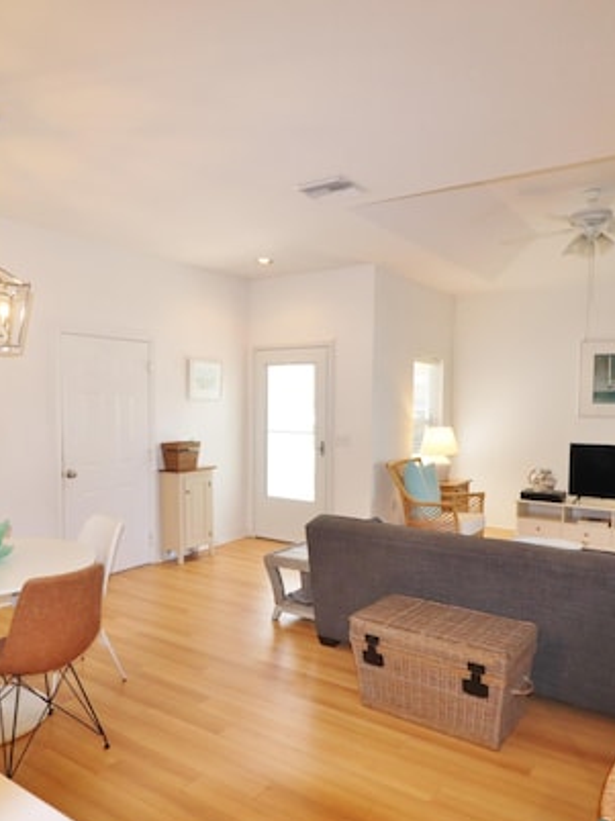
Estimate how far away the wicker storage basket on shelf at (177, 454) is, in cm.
541.8
